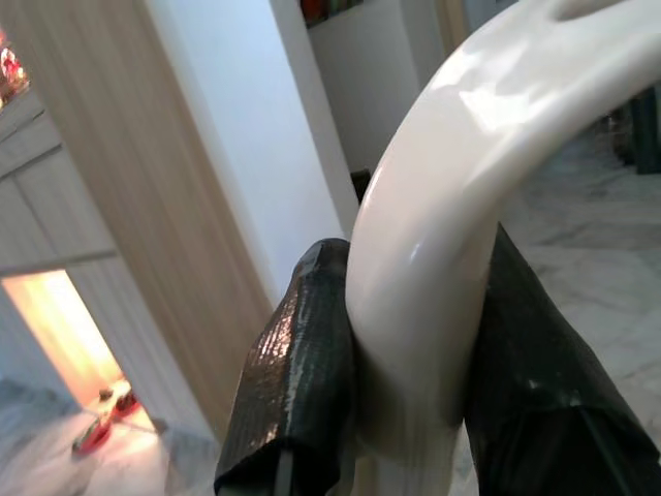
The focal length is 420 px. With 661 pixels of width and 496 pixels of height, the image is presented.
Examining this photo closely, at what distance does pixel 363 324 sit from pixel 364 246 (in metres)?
0.012

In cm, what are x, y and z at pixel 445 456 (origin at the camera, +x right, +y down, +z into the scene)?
(2.1, 4.1, 7.7)

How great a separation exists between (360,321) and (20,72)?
1274 mm

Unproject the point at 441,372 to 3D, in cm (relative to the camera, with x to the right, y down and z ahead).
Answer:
(1.7, 2.0, 6.3)

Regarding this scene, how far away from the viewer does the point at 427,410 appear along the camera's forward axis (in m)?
0.067

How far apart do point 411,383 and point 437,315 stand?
0.044 feet

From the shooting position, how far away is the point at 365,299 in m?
0.061

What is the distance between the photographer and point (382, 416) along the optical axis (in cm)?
6.9

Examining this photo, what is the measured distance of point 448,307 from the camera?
2.27 inches

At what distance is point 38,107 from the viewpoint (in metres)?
1.010

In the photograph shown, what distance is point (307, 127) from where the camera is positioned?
3.733 feet

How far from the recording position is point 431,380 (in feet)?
0.209

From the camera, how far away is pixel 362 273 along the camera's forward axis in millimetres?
61

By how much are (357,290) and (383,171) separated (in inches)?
0.71

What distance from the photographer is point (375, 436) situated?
2.86 inches

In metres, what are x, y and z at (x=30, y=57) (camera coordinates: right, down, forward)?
(-0.699, -0.414, 0.979)

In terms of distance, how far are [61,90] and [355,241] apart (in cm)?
121.1
